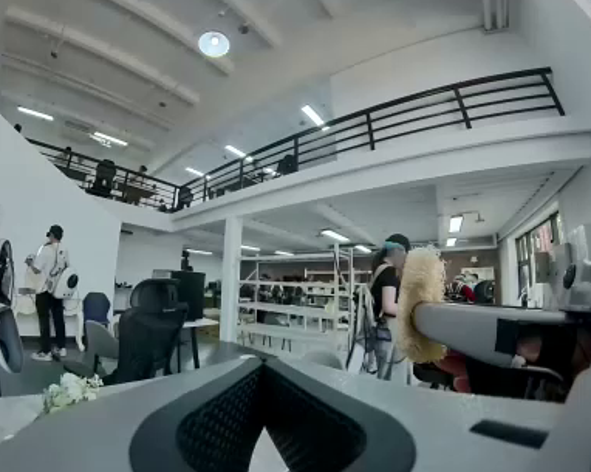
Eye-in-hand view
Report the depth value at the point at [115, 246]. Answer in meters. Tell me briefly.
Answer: The depth at the point at [115, 246] is 3.03 m.
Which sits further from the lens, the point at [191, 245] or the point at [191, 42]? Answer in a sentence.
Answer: Measured from the camera, the farther of the point at [191, 42] and the point at [191, 245] is the point at [191, 245].
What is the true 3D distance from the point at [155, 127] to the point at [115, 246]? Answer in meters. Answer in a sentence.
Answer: A string stretched from the point at [155, 127] to the point at [115, 246] would measure 3.90 m.
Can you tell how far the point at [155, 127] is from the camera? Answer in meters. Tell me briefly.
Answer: The depth at the point at [155, 127] is 5.24 m.
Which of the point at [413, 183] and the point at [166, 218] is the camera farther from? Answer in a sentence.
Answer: Comparing the point at [166, 218] and the point at [413, 183], the more distant object is the point at [166, 218].
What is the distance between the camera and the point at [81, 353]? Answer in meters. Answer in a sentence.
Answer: Seen from the camera, the point at [81, 353] lies at a depth of 2.03 m.
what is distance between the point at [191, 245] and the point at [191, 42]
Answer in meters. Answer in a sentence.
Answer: The straight-line distance between the point at [191, 245] and the point at [191, 42] is 4.81 m.
